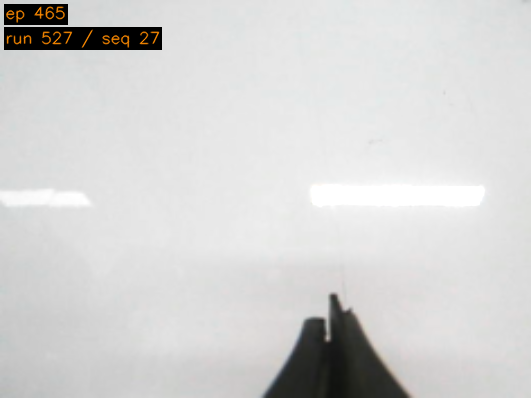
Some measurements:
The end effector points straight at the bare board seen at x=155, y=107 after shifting 11 centimeters left and 2 centimeters up.
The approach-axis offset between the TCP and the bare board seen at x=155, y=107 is 23 centimeters.
